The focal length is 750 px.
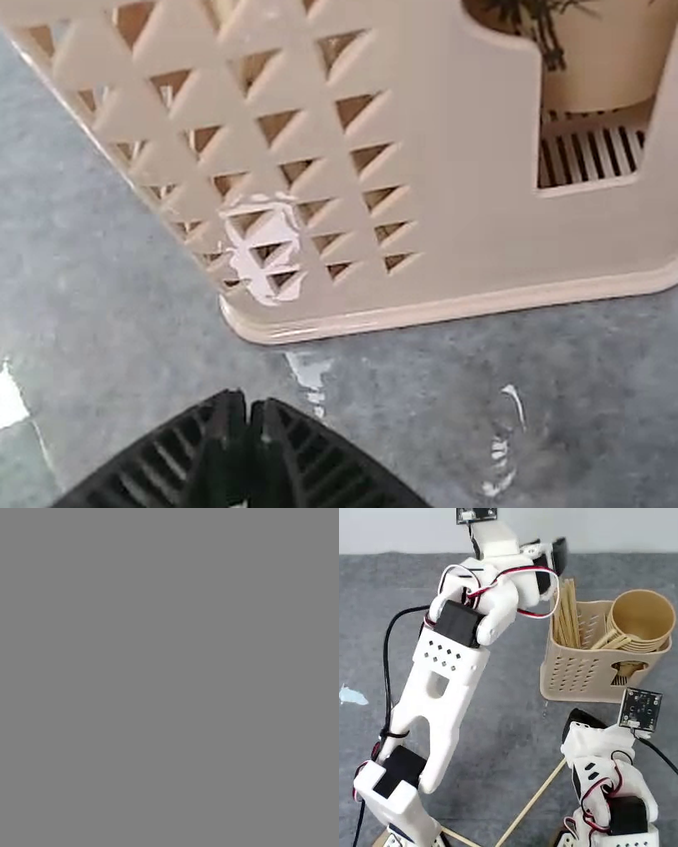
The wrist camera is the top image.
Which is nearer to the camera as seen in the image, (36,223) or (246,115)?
(246,115)

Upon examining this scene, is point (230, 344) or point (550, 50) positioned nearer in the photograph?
point (550, 50)

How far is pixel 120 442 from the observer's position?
22.7 centimetres

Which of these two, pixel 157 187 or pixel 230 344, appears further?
pixel 230 344

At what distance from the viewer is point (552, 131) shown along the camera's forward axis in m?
0.176

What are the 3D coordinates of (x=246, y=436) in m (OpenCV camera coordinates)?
(-0.016, 0.032, 0.127)

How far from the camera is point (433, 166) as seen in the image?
0.527ft

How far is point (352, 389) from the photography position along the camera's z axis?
21.9cm

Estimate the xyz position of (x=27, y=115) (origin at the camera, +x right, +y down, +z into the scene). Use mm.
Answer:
(-128, -57, 309)

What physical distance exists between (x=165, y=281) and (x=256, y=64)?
0.134m

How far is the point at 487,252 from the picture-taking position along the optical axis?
195 millimetres

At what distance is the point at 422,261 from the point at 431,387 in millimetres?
41

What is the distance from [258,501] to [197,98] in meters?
0.073

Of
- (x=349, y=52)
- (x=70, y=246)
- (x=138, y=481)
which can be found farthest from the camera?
(x=70, y=246)

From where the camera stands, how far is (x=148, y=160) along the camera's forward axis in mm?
154

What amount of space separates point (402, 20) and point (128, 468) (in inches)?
3.27

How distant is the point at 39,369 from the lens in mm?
247

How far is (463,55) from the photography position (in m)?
0.133

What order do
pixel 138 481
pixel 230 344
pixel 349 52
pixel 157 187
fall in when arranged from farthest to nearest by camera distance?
pixel 230 344
pixel 157 187
pixel 349 52
pixel 138 481

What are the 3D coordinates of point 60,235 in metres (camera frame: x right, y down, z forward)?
(-0.103, -0.007, 0.274)

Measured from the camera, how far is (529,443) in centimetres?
20.1

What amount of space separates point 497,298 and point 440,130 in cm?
8.0

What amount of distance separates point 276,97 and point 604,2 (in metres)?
0.059
